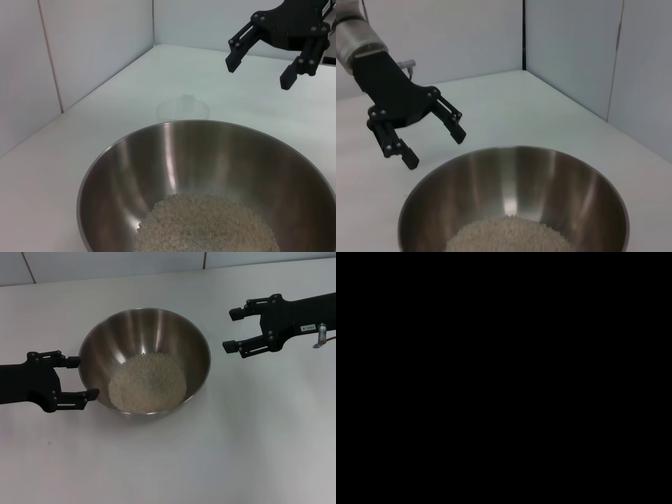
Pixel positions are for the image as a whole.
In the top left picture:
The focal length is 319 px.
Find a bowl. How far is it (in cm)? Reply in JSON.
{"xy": [173, 158], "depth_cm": 37.8}
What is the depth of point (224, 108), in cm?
56.7
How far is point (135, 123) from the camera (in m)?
0.53
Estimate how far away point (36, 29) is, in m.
0.47
